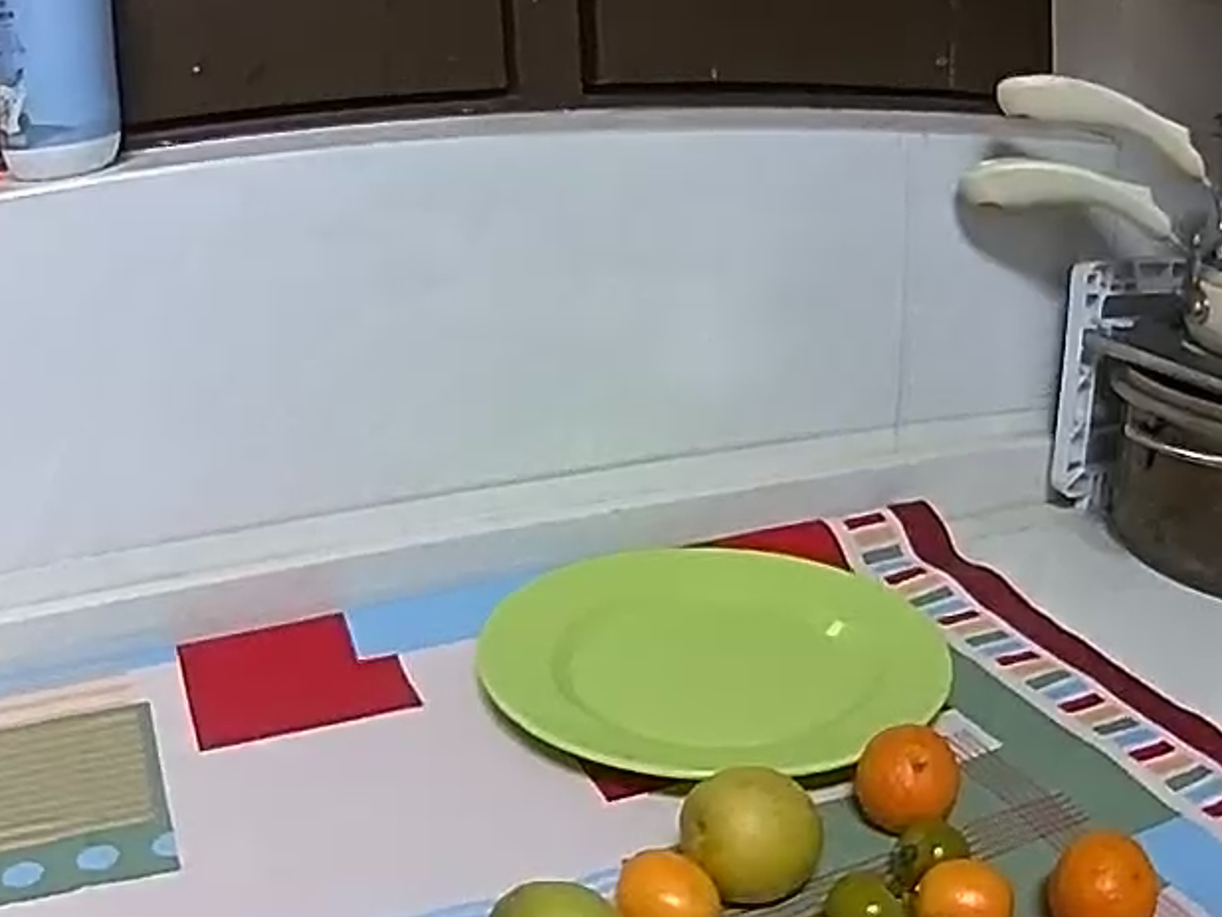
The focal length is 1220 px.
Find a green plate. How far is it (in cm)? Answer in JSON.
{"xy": [664, 664], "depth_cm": 57.7}
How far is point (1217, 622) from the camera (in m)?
0.60
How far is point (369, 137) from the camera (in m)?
0.56
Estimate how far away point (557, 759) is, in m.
0.52
